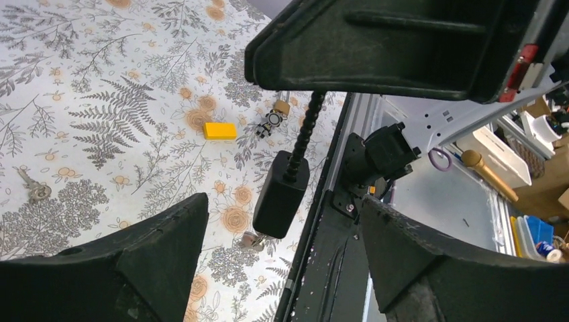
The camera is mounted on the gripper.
the yellow block located at (218, 131) left/right of gripper: left
L/R of the key located at (40, 191) w.r.t. gripper: left
the key located at (40, 191) depth along approach from the gripper tips: 10.3 cm
